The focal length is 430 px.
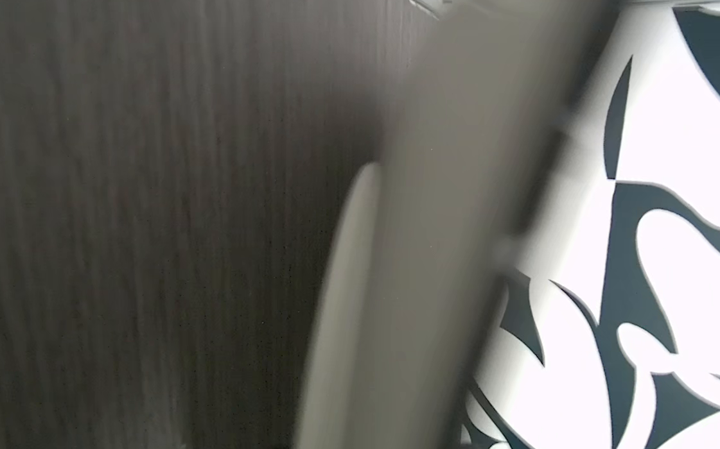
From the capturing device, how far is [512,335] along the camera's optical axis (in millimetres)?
480

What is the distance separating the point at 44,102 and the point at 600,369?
1.660 ft

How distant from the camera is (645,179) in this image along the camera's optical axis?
395 millimetres

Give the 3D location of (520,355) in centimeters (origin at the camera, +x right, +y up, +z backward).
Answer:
(18.2, -13.9, -48.1)

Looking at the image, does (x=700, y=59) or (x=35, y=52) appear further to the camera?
(x=700, y=59)

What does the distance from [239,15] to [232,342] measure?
0.091m

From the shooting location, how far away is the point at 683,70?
1.203ft

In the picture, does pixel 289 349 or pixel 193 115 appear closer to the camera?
pixel 193 115

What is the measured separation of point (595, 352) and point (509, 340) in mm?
86

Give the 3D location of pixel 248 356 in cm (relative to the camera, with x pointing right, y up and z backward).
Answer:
(-3.7, -4.1, -14.3)

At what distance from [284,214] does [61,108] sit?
75 millimetres

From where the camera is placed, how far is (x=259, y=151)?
13.5 cm

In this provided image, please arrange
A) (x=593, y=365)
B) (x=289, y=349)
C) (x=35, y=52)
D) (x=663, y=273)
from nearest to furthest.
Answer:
(x=35, y=52) → (x=289, y=349) → (x=663, y=273) → (x=593, y=365)

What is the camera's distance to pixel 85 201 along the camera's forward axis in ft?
0.298

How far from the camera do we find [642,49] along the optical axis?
37.7 centimetres

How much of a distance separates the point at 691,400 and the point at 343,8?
0.477m

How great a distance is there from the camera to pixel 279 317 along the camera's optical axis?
0.156 metres

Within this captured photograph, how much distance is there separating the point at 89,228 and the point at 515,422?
518mm

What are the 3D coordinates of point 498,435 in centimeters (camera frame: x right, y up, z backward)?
(16.8, -23.7, -51.2)

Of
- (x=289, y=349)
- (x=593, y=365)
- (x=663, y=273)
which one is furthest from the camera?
(x=593, y=365)

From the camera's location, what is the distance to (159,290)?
0.109 meters

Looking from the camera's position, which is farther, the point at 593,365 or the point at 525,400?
the point at 525,400

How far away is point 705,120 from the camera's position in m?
0.366
